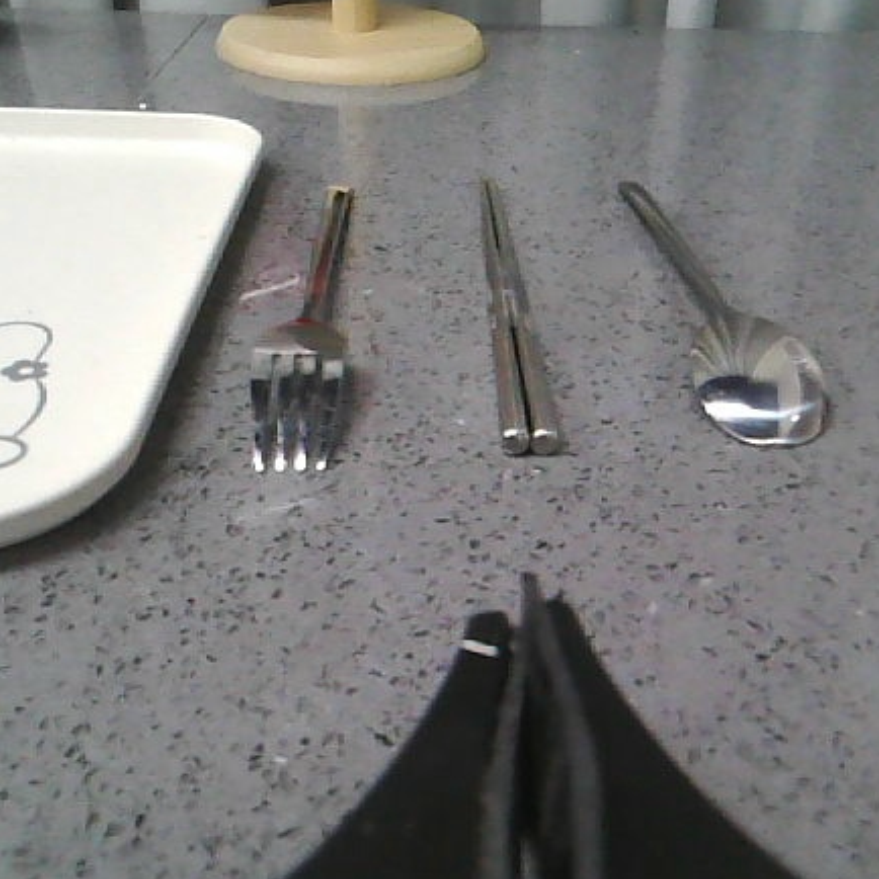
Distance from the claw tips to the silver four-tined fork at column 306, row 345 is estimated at 160 mm.
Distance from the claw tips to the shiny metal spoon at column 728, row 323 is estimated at 193 mm.
